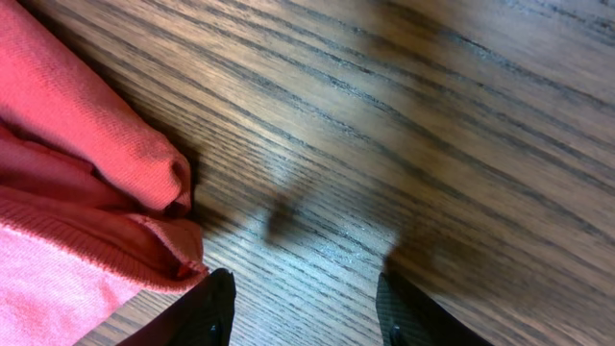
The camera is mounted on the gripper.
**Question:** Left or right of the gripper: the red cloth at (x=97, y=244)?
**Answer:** Left.

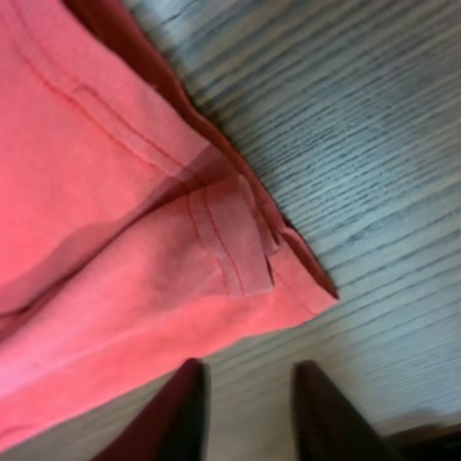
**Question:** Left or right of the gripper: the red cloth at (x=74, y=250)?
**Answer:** Left.

